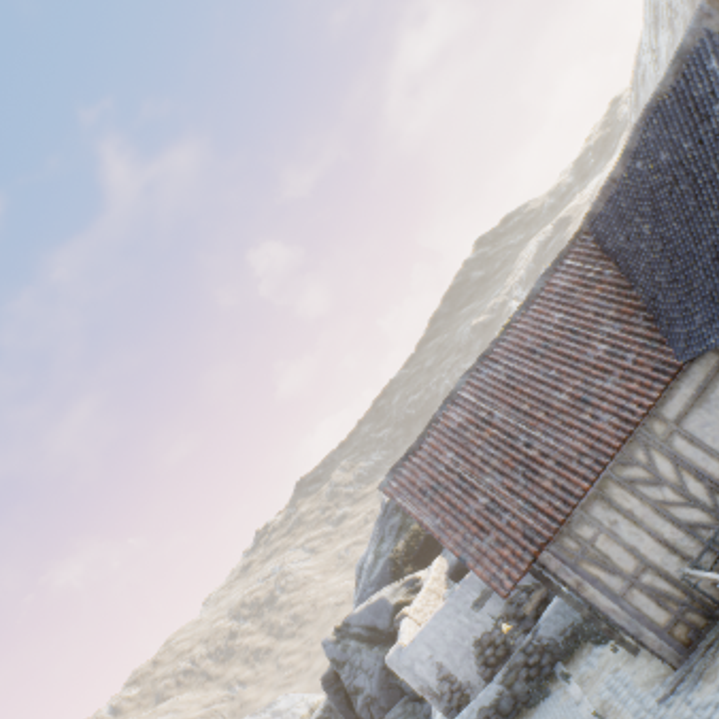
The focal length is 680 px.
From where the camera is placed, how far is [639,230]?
13.4 meters

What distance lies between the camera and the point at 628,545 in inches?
499

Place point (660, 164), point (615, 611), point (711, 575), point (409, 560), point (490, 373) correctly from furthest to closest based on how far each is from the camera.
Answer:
point (409, 560) > point (490, 373) > point (615, 611) > point (660, 164) > point (711, 575)

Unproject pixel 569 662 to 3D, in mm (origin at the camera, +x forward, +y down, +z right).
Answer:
(17379, 7429, 5021)

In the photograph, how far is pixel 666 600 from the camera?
40.9ft

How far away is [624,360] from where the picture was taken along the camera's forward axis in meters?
13.9

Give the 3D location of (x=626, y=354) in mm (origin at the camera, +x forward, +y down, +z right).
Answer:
(13863, -106, 5112)

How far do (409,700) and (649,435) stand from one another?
58.3ft

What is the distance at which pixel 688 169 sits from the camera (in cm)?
1086

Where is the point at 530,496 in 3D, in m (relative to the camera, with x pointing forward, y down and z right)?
(13.39, 2.61, 3.18)

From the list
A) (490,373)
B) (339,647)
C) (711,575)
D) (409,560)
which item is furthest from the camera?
(409,560)

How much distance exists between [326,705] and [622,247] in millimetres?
25696

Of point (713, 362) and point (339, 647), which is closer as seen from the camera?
point (713, 362)

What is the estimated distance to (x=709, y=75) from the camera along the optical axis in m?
9.66

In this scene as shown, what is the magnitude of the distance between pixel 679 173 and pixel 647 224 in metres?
1.88

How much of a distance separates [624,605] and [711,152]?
7.60 meters

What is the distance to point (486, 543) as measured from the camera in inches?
528

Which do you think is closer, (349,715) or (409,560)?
(349,715)

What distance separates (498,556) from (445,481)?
2244mm

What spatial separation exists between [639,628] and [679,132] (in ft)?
27.1

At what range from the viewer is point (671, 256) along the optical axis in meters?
12.3

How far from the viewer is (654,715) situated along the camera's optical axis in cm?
1208
